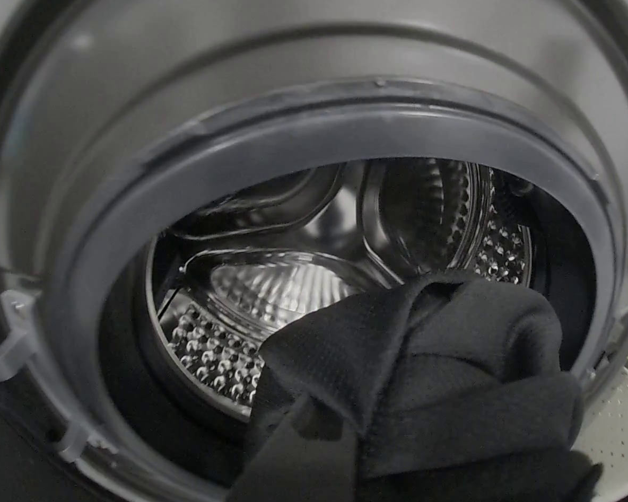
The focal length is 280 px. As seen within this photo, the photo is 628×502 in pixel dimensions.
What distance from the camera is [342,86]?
6.6cm

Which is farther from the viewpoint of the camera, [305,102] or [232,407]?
[232,407]

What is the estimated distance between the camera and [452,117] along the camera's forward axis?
0.067 m

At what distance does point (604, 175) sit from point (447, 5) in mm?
110

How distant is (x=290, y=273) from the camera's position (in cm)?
44.5

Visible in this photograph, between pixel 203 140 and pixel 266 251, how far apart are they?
355 millimetres

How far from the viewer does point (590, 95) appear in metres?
0.063

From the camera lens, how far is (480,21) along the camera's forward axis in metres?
0.056

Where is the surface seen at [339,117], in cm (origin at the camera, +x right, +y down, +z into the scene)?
(0.6, -3.5, 6.7)

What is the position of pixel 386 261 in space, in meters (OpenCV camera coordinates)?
(0.111, 0.018, 0.422)

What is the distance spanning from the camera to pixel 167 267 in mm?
350

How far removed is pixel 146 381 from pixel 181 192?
166 mm

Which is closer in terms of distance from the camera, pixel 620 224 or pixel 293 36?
pixel 293 36

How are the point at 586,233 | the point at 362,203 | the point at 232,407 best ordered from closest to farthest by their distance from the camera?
the point at 586,233 < the point at 232,407 < the point at 362,203

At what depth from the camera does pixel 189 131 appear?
7.0cm

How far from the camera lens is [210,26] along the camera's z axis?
6.1 centimetres

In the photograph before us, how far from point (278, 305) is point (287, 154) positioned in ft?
1.338

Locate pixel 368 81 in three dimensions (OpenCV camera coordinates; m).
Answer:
(0.014, -0.047, 0.065)

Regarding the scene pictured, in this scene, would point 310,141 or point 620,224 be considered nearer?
point 310,141

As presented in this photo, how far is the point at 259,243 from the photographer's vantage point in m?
0.414

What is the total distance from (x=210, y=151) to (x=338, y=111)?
3.6cm

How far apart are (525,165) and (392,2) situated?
0.232 ft

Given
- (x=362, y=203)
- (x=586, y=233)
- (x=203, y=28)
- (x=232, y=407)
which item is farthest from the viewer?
(x=362, y=203)
